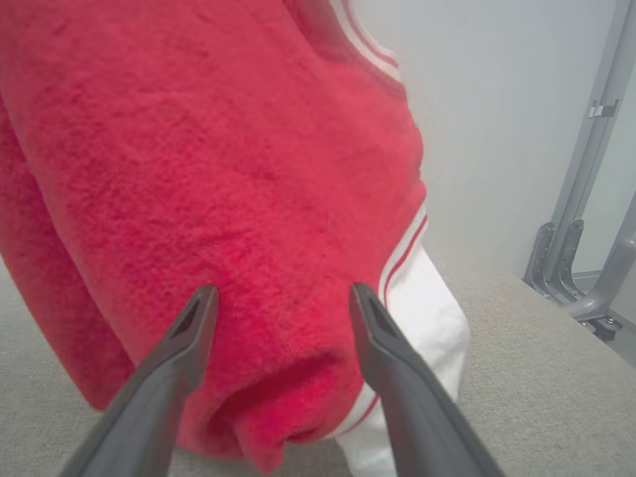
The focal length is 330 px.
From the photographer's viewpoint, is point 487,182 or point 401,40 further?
point 487,182

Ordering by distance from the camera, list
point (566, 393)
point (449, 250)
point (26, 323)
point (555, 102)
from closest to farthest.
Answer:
point (566, 393)
point (26, 323)
point (449, 250)
point (555, 102)

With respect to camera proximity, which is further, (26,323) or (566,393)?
(26,323)

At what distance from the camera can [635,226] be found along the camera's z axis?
71.2 cm

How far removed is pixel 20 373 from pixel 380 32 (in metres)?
0.713

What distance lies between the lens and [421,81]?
0.672 metres

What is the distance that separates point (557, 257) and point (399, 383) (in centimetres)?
101.3

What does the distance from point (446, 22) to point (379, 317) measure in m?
0.715

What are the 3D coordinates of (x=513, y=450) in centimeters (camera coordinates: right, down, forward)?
(11.7, 12.7, 19.7)

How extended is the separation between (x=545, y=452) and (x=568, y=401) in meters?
0.053

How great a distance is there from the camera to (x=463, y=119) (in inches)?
28.16

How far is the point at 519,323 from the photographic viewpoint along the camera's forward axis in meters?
0.311

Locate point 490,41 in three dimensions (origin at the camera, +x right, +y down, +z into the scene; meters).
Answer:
(0.317, -0.364, 0.662)

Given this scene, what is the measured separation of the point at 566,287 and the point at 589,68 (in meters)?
0.516

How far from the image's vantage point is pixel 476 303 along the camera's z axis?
0.333m

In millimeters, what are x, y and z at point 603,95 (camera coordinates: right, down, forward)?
(583, -293, 736)

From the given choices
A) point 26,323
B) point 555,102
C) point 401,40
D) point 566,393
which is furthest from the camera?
point 555,102

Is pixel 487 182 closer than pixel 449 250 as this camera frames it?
No

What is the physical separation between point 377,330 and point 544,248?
0.968 m

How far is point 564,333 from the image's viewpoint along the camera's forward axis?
1.004ft

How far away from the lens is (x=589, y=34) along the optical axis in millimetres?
684

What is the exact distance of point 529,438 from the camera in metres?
0.205

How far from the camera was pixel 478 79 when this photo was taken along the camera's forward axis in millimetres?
688
